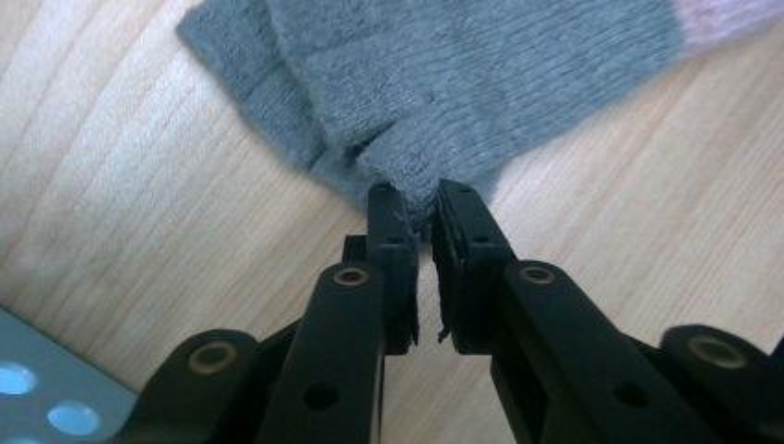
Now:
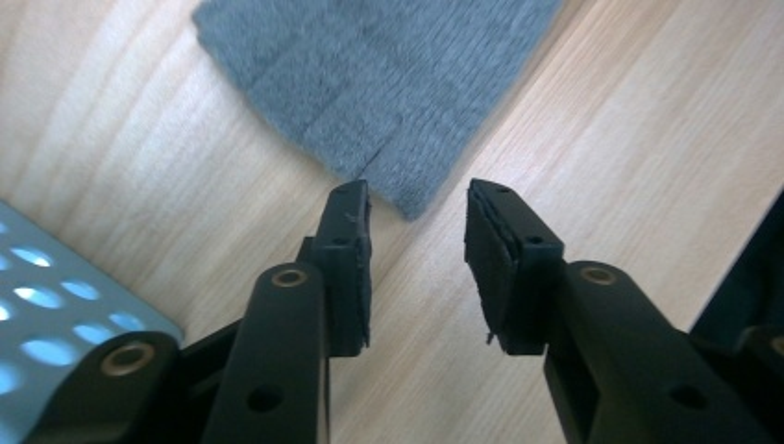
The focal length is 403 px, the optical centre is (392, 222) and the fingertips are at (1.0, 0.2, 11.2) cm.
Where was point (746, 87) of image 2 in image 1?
out of view
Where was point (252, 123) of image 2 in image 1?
[240, 143]
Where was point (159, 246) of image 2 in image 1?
[123, 300]
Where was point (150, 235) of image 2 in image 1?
[110, 286]
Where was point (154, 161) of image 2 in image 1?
[114, 192]
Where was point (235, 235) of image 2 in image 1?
[220, 284]
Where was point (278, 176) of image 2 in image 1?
[273, 210]
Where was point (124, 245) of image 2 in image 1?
[77, 298]
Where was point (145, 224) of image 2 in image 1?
[103, 272]
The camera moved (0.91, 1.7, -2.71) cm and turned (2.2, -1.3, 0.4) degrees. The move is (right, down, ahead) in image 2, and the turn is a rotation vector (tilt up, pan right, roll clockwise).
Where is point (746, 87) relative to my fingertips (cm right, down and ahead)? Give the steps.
In image 1: out of view, so can't triangulate
Depth ≈ 16.4 cm
Right of the camera ≈ 14.6 cm
Down from the camera ≈ -5.5 cm
Offset = (right, down, depth) - fingertips = (14.6, -5.5, 16.4) - (1.0, 0.2, 11.2) = (13.6, -5.7, 5.2) cm
Would the fingertips close on that exact spot? no
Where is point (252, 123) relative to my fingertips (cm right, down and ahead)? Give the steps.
In image 1: (240, 143)
Lens distortion: small
Without the rotation = (240, 143) rotated by (-2.2, 1.3, -0.4) degrees = (251, 161)
Shift in y = 161 - 123 = 38 px
Pixels from centre = 161 - 222 = -61 px
Depth = (focal length * move down - pixels from centre * move ahead) / shift = (403 * 1.7 - (-61) * (-2.71)) / 38 = (685.1 - 165.31) / 38 = 519.79 / 38 = 13.7 cm
Right of the camera = (x - centre x) * depth / focal length = (252 - 392) * 13.7 / 403 = -4.8 cm
Down from the camera = (y - centre y) * depth / focal length = (123 - 222) * 13.7 / 403 = -3.4 cm
Offset = (right, down, depth) - fingertips = (-4.8, -3.4, 13.7) - (1.0, 0.2, 11.2) = (-5.8, -3.6, 2.5) cm
Would the fingertips close on that exact spot? no
